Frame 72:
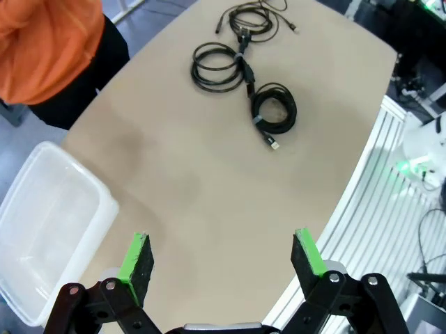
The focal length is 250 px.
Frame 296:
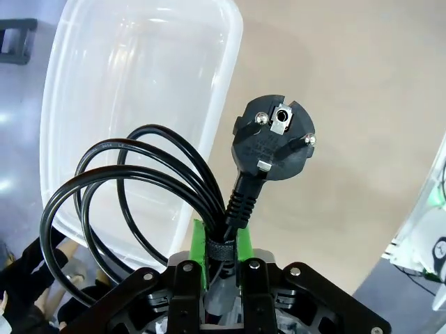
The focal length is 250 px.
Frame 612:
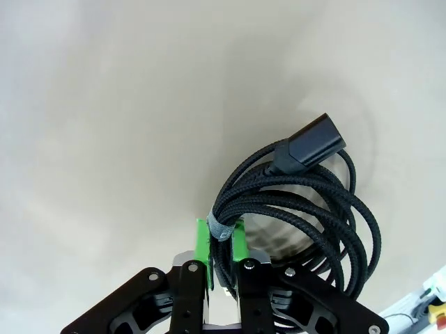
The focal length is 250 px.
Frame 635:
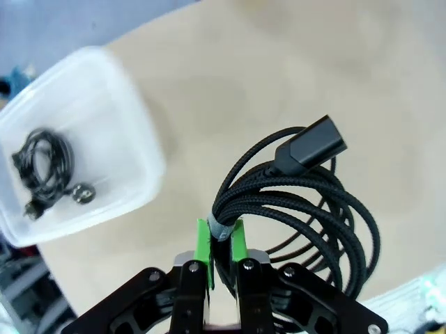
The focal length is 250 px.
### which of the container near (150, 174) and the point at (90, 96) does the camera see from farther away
The point at (90, 96) lies farther out.

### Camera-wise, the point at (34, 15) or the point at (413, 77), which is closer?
The point at (413, 77) is nearer the lens.

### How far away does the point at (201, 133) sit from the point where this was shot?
Depth: 36.9cm.

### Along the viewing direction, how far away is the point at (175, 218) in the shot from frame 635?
39.8cm or so.

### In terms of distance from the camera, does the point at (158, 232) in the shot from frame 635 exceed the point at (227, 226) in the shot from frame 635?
Yes.

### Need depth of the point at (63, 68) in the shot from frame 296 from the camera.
Depth: 24.7cm.

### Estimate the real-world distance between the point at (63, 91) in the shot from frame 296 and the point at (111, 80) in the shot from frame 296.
Just about 8.3cm.

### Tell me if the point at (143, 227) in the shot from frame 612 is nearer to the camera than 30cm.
Yes.

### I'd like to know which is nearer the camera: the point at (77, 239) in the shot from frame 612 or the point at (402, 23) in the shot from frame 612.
It's the point at (402, 23) in the shot from frame 612.

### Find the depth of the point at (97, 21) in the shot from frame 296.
About 25.4cm from the camera.

